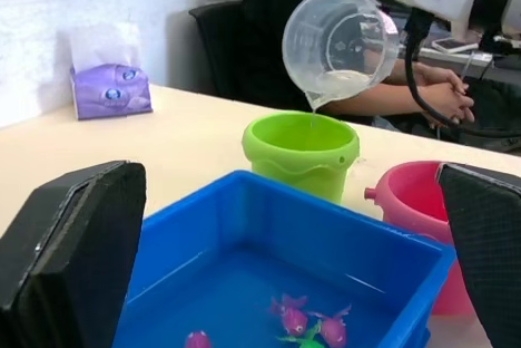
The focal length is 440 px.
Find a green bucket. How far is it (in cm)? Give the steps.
Pixel: (275, 148)
Opposite edges: (247, 128), (349, 166)
Span in pixels = sqrt((349 - 247)^2 + (166 - 128)^2) = 109 px
Real span: about 10.4 cm
Distance = focal length * real span / span in pixels = 440 * 10.4 / 109 = 42.0 cm
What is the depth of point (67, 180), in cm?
7.6
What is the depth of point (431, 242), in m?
0.28
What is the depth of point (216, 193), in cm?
34.7
